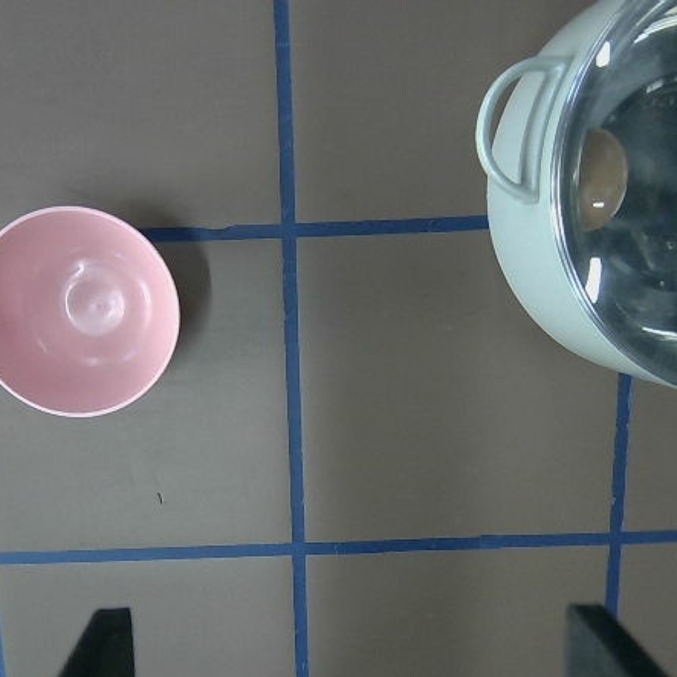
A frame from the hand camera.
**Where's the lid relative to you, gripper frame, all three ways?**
228 millimetres to the right, 157 millimetres up, 309 millimetres forward

